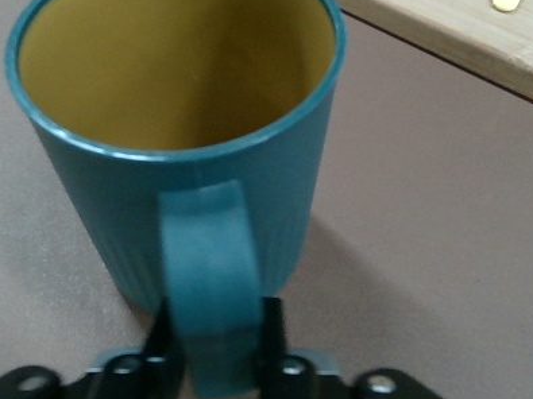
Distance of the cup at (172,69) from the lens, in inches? The depth is 6.9 inches.
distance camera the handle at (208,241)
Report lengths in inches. 4.2 inches from the camera.
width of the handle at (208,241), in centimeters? I'd say 1.8 centimeters.
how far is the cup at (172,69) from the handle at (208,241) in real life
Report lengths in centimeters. Somewhere around 8.3 centimeters.
